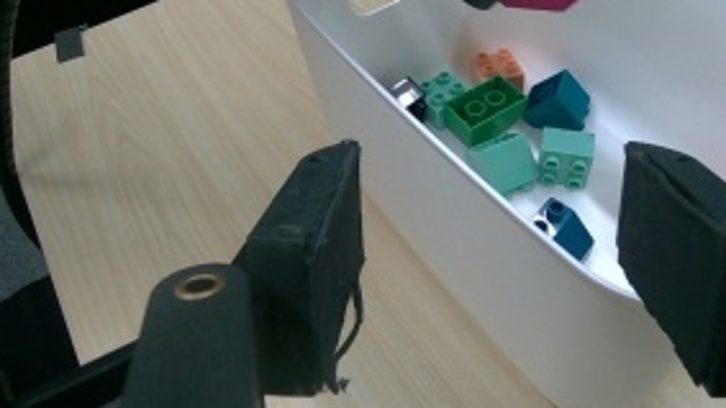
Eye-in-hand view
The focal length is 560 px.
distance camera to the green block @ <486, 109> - 375 mm
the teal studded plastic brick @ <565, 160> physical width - 29 mm
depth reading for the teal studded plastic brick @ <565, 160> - 336 mm
